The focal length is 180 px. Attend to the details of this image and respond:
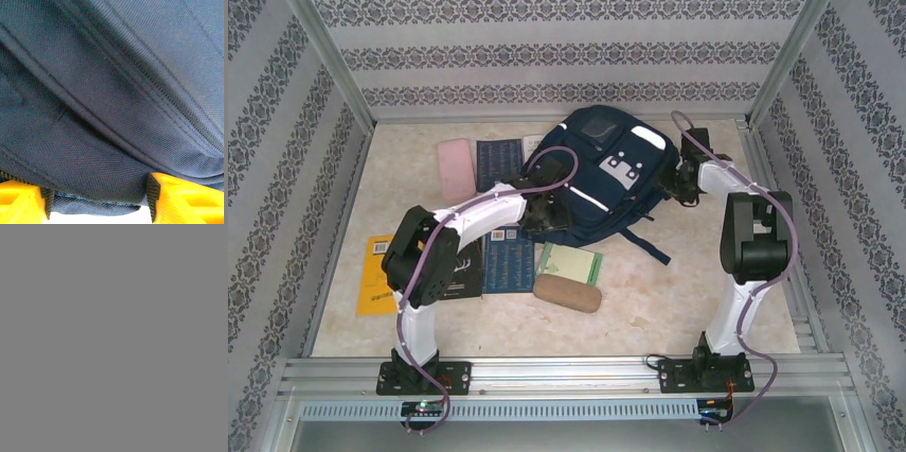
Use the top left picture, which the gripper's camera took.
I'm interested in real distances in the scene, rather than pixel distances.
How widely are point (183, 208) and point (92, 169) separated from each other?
0.05 meters

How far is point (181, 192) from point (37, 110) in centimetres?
7.4

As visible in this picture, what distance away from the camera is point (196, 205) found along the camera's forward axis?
7.3 centimetres

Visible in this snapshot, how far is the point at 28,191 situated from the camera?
2.61 inches

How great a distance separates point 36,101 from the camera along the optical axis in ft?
0.29

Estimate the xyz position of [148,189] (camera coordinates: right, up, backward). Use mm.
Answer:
(18, -37, -89)

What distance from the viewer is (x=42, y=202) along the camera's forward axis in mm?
72

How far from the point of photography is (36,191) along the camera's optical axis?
0.219ft

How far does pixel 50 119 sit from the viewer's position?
9.1cm

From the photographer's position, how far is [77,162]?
0.297 feet

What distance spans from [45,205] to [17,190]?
1.5 centimetres

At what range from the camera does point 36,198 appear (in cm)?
6.6

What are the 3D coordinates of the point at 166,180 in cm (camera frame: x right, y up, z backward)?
(2.4, -3.0, -8.1)

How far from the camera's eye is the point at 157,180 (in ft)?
0.26

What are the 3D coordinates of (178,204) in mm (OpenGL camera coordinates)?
(22, -31, -62)
